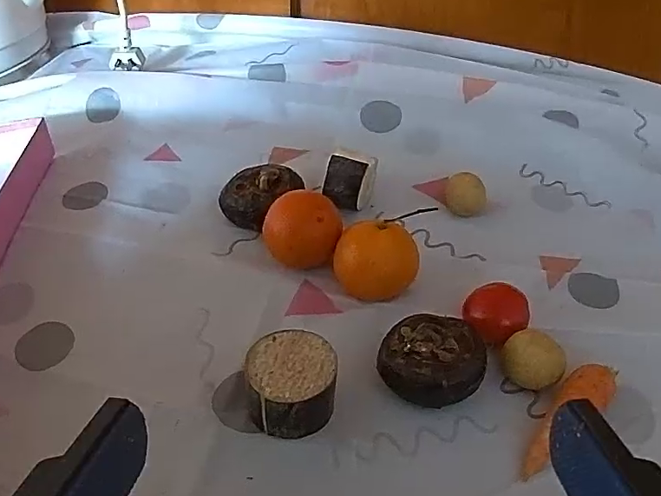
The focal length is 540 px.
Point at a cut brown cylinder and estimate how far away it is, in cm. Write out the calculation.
Pixel: (293, 365)
Opposite edges: (290, 329), (290, 438)
Span in pixels = 438 − 329 = 109 px
Physical span ≈ 4.1 cm
Depth = focal length × physical span ÷ span in pixels = 540 × 4.1 ÷ 109 = 20.3 cm
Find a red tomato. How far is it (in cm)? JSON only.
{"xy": [495, 307], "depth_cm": 22.7}
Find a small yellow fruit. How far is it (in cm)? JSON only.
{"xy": [533, 361], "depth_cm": 20.7}
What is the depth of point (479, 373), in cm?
20.2
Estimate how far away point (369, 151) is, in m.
0.361
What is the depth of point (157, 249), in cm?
27.1
